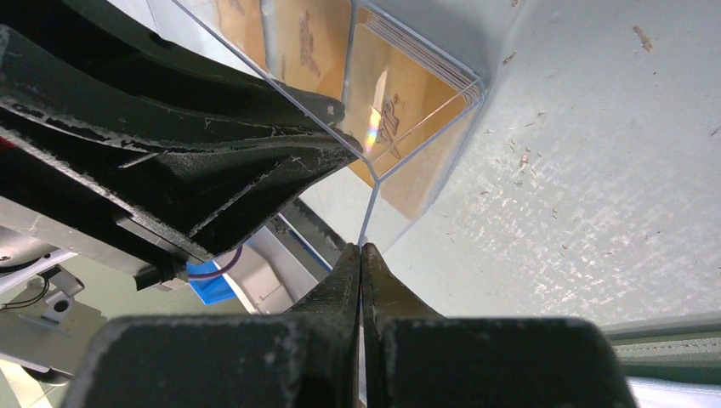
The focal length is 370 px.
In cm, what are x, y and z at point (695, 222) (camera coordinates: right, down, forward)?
(10.0, 0.5, 10.9)

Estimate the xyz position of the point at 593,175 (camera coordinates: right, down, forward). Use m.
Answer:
(0.078, -0.010, 0.124)

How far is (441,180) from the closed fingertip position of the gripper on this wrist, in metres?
0.060

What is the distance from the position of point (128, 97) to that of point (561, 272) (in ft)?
0.574

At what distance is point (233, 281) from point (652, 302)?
0.514m

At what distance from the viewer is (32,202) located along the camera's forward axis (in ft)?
0.331

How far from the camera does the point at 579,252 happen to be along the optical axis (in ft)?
0.480

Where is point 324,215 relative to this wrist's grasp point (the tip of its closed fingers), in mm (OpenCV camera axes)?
(-34, -8, 174)

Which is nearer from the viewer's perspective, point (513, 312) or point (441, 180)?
point (441, 180)

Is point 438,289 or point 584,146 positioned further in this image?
point 438,289

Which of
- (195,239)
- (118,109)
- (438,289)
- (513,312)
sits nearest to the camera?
(118,109)

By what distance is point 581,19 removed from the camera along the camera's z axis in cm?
10.0

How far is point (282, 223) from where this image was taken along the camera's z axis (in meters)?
0.418

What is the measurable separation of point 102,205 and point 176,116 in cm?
4.0

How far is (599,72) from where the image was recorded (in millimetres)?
105

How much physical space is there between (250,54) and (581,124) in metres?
0.204

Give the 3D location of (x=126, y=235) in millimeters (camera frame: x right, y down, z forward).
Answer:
(-86, 11, 131)

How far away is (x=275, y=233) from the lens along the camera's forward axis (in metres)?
0.460

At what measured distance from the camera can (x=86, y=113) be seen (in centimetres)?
9.0

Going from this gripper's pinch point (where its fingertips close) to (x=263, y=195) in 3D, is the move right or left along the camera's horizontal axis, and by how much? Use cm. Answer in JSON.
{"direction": "left", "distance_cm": 4.3}

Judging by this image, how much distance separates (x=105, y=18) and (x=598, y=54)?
150mm

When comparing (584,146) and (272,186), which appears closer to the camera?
(584,146)

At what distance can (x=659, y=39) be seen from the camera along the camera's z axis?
0.298 ft

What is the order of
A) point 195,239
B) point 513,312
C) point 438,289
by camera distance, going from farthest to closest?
point 438,289
point 513,312
point 195,239

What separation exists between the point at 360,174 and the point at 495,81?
0.119m

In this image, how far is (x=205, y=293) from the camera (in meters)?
0.595

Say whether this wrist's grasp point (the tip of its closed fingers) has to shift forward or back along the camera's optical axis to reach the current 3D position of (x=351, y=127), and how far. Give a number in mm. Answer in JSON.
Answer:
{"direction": "forward", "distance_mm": 44}
